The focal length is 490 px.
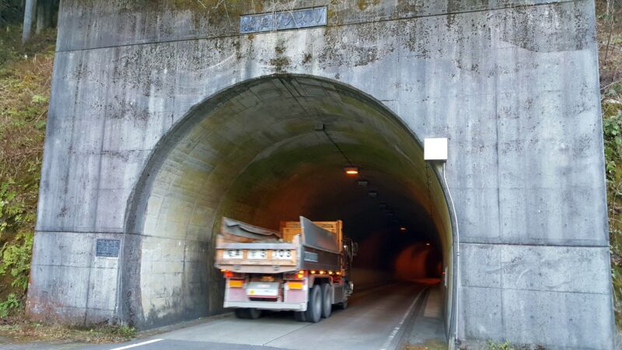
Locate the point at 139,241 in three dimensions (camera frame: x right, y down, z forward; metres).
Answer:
(-3.45, 1.34, 9.82)

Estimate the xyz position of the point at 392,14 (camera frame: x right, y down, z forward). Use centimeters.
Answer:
(148, -292, 888)

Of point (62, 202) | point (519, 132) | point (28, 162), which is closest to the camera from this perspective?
point (519, 132)

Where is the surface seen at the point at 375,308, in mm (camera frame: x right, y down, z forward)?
(2206, 4531, 16594)

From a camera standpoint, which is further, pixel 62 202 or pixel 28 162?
pixel 28 162

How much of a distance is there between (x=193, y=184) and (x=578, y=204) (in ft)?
25.4

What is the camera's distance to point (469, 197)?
802cm

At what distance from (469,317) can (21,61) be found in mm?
18007

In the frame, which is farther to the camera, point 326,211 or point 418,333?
point 326,211

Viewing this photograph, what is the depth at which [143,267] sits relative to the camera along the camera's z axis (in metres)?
9.86

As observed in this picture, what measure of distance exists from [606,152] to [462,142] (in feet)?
9.99

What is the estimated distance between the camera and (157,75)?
10031 mm

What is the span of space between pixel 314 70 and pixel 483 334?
17.6 ft

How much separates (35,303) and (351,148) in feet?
28.1

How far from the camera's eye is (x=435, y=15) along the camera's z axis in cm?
863

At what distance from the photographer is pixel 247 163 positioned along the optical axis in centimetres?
1297

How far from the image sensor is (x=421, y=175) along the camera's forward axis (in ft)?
38.6

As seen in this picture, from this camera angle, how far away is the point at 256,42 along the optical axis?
9547mm

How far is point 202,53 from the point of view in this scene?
32.1 ft

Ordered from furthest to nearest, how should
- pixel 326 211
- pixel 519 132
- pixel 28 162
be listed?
pixel 326 211 > pixel 28 162 > pixel 519 132

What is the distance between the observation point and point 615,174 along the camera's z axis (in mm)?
8812

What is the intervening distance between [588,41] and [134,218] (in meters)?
8.76

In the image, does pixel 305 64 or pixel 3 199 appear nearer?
pixel 305 64
